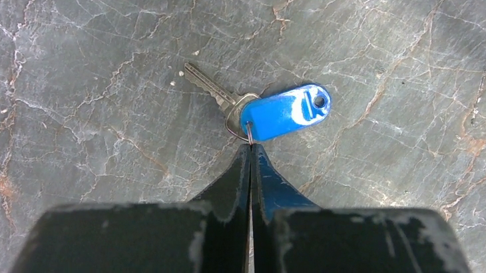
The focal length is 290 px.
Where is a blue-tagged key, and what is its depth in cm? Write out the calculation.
Location: (278, 114)
Edge pixels: (240, 125), (330, 99)
Span in pixels = √((330 − 240)² + (125 − 99)²) = 94 px
Actual span ≈ 5.0 cm
Distance = focal length × actual span / span in pixels = 290 × 5.0 / 94 = 15.4 cm
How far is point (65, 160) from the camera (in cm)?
16.9
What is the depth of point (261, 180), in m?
0.10
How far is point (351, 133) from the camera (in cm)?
16.4
